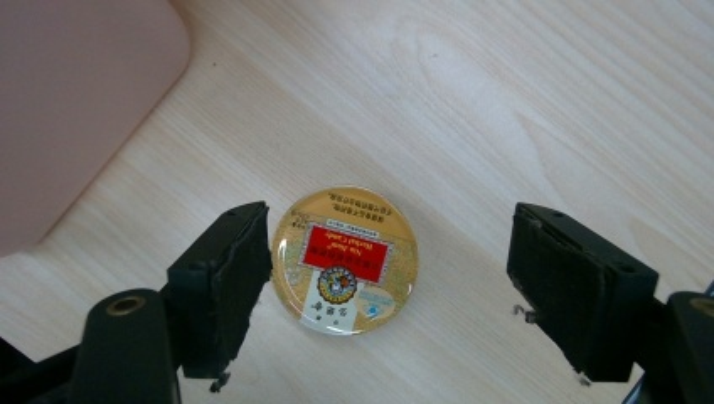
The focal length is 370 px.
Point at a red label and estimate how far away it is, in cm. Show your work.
Location: (344, 260)
Opposite edges: (309, 243), (383, 264)
Span in the image = √((383 - 309)² + (264 - 243)²) = 77 px
Physical span ≈ 3.5 cm
Depth = focal length × physical span / span in the image = 370 × 3.5 / 77 = 16.8 cm
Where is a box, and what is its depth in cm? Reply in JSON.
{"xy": [74, 101], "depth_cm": 13.6}
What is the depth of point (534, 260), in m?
0.086
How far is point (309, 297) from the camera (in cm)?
16.6
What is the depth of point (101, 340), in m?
0.055
